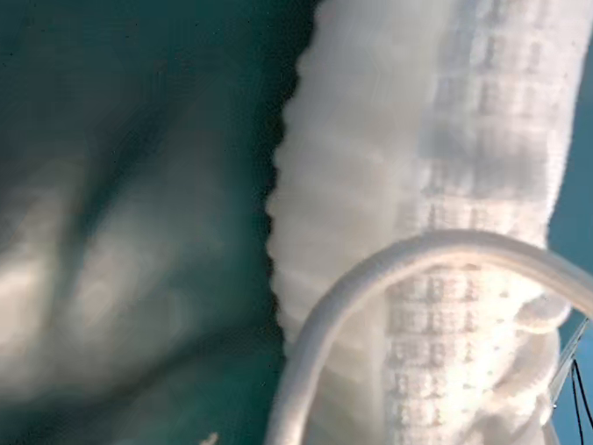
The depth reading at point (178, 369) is 0.112 metres.
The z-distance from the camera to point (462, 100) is 0.088 metres.
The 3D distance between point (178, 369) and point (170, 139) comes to 0.042 metres.
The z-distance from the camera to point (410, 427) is 0.109 metres.
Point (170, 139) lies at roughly 0.090 metres from the camera.
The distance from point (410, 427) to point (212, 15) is 0.074 metres.
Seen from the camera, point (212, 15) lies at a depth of 0.086 metres.
